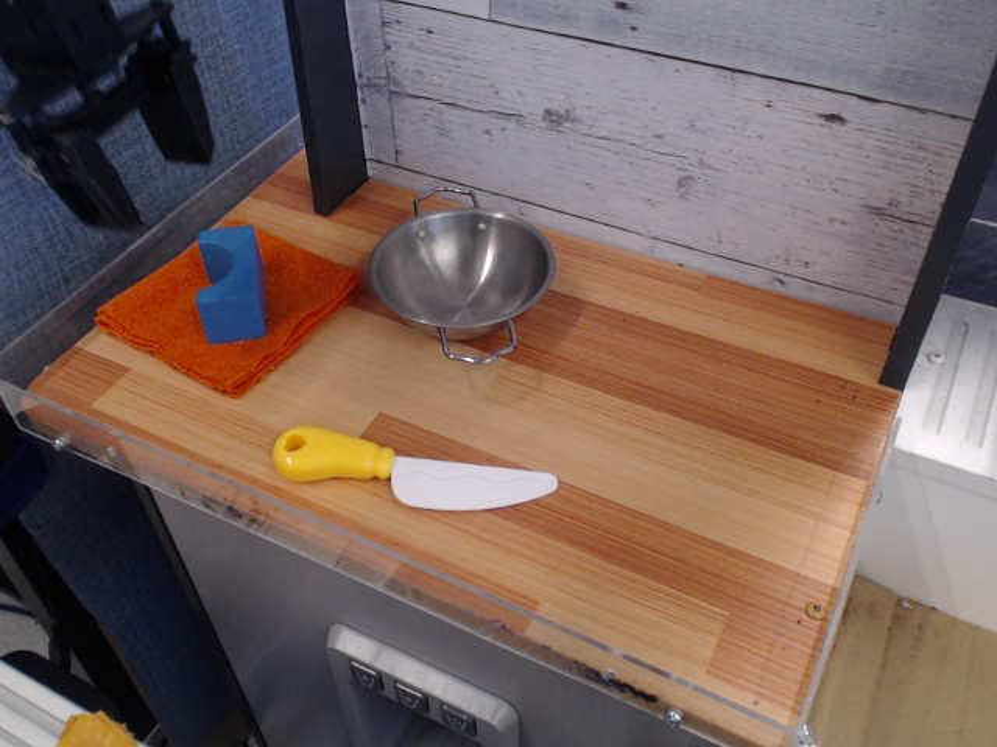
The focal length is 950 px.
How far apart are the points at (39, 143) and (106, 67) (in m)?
0.04
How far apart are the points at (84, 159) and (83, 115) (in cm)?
2.4
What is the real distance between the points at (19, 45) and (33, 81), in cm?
1.7
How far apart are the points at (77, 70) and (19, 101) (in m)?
0.03
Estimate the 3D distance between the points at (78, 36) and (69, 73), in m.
0.02
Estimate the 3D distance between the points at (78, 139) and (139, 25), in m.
0.06
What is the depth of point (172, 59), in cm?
41.2
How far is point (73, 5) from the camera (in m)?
0.37
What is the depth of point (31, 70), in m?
0.39
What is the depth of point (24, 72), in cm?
38.7
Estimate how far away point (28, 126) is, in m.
0.37
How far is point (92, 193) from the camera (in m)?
0.39
